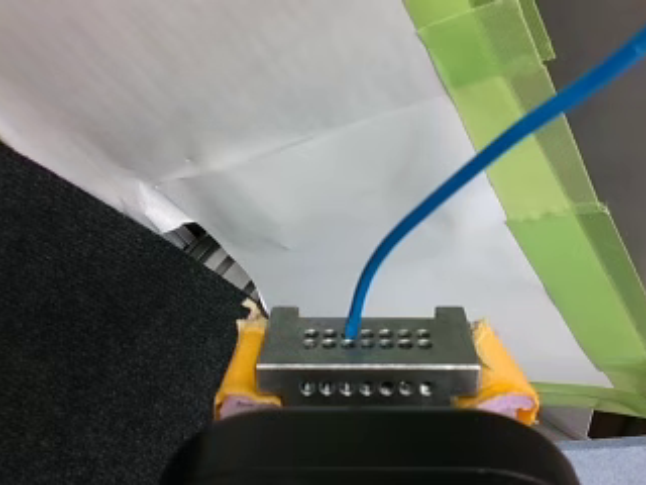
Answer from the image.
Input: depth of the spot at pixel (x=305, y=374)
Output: Approximately 12.0cm
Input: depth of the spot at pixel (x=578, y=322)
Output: Approximately 29.3cm
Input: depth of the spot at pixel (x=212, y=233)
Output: Approximately 45.4cm
